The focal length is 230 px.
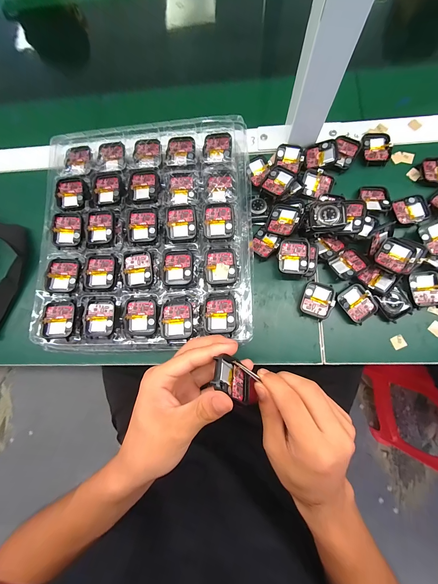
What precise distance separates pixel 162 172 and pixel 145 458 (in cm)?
31.8

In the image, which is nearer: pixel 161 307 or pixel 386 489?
pixel 161 307

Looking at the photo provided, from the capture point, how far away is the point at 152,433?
0.199 metres

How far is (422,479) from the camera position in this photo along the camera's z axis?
2.998 feet

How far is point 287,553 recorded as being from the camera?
9.43 inches

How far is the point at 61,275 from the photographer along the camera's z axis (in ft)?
0.952

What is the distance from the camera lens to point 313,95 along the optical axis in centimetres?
26.4

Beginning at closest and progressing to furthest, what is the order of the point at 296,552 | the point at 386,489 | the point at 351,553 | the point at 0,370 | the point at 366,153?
1. the point at 351,553
2. the point at 296,552
3. the point at 366,153
4. the point at 386,489
5. the point at 0,370

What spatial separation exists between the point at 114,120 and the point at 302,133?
0.331 meters

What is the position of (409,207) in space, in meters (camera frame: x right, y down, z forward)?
(0.252, -0.112, 0.310)

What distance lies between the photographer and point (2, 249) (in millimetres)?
347

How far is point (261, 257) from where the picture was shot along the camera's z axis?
0.314 m

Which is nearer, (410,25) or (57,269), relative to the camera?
(57,269)

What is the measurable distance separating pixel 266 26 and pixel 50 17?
2.356 feet

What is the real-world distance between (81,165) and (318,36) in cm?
31.4

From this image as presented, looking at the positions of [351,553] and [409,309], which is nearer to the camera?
[351,553]

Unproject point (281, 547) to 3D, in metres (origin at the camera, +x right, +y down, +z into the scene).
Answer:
(0.065, 0.266, 0.243)

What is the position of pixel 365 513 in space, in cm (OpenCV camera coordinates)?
(56.4, 85.4, 90.4)

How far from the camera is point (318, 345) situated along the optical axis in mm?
298

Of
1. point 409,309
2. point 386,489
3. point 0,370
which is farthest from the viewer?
point 0,370

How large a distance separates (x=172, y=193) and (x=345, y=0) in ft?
0.757

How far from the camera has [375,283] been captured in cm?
29.3

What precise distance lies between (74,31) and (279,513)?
55.01 inches
